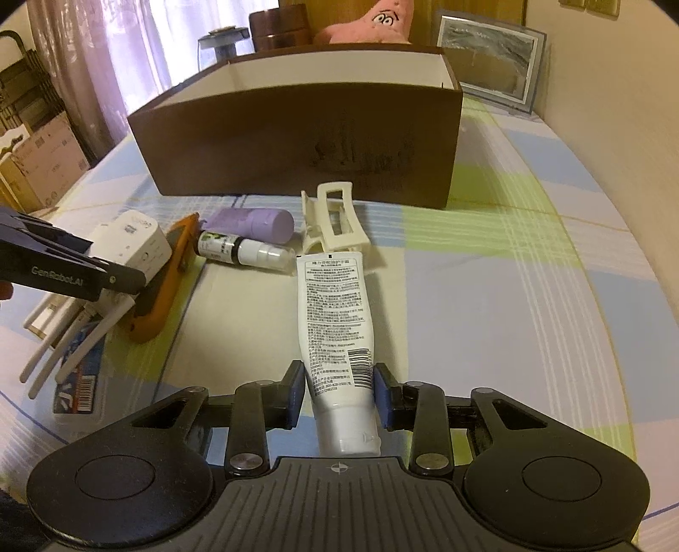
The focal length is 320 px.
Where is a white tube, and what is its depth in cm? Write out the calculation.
Position in the image: (333, 309)
Endpoints: (302, 357), (372, 352)
Apparent size = √((372 - 302)² + (357 - 352)²) = 70 px
Real size ≈ 3.3 cm
Distance = focal length · real size / apparent size = 320 · 3.3 / 70 = 15.1 cm
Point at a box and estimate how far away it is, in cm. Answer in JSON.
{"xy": [286, 121], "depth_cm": 24.2}
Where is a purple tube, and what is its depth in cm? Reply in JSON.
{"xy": [265, 225], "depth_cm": 24.1}
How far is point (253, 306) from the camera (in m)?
0.232
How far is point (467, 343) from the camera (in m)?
0.200
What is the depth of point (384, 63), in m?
0.366
